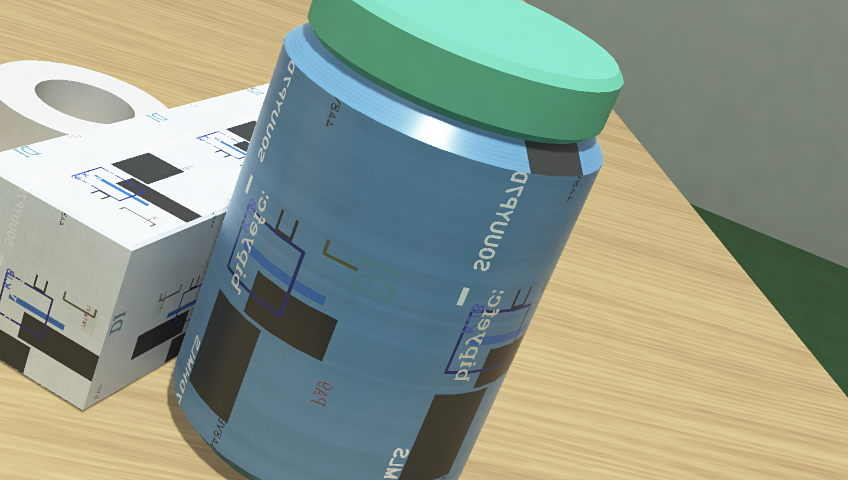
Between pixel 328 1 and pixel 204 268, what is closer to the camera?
pixel 328 1

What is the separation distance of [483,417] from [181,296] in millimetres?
79

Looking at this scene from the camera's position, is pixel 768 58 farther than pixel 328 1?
Yes

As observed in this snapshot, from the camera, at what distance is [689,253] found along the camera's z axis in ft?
1.807

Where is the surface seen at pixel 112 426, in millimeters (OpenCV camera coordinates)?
(-71, 43, 291)

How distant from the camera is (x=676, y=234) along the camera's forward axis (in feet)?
1.863

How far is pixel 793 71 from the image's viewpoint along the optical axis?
357.8cm

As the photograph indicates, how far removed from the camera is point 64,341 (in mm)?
288

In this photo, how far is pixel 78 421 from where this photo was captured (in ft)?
0.944

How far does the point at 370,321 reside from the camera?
265mm

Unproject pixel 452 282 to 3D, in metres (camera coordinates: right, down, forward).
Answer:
(0.006, 0.009, 0.263)

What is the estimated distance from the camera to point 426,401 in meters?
0.277

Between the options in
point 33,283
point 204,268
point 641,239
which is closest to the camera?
point 33,283

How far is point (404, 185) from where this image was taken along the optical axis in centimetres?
25.4

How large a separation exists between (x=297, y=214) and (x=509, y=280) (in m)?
0.047

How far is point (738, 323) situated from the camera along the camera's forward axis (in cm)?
49.6

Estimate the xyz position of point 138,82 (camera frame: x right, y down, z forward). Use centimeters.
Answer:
(-11.1, -6.1, 49.3)

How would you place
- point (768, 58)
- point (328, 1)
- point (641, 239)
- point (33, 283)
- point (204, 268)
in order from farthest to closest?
point (768, 58) → point (641, 239) → point (204, 268) → point (33, 283) → point (328, 1)

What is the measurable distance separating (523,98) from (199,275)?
4.13 inches

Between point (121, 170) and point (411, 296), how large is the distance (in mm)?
88

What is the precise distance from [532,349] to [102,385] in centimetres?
15.8

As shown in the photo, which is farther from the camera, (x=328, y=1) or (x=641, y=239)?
(x=641, y=239)

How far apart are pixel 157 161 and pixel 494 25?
0.324ft
